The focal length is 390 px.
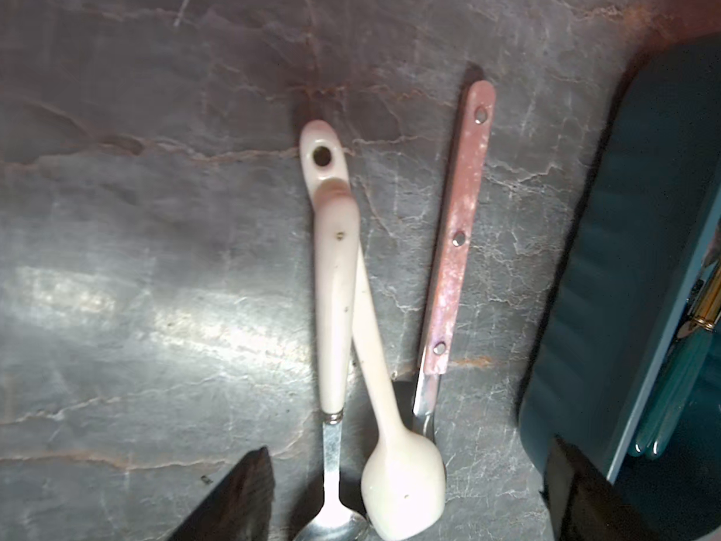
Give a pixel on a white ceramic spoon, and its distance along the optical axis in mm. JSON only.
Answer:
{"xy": [400, 479], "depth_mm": 171}

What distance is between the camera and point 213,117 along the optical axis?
127mm

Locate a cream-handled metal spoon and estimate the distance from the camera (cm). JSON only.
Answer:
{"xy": [334, 290], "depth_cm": 14.3}

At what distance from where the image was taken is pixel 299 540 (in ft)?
0.614

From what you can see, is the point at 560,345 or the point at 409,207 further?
the point at 560,345

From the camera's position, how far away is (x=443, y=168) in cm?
15.5

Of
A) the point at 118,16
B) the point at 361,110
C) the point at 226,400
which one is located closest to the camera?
the point at 118,16

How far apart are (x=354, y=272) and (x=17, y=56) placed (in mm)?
106

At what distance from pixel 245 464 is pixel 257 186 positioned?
0.266 ft

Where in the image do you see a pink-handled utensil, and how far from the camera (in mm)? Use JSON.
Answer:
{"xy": [455, 235], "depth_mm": 155}

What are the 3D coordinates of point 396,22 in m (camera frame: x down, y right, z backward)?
(-0.081, 0.013, -0.131)

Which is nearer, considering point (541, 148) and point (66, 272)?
point (66, 272)

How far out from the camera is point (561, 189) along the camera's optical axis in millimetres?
176

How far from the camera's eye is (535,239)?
182mm

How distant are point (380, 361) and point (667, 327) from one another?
10.7cm

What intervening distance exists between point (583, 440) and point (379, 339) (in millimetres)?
96

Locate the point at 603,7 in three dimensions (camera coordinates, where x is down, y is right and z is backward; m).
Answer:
(-0.106, 0.104, -0.151)

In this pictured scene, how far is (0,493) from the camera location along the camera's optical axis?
0.150 m

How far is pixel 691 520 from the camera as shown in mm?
212

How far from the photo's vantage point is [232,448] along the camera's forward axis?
171 millimetres
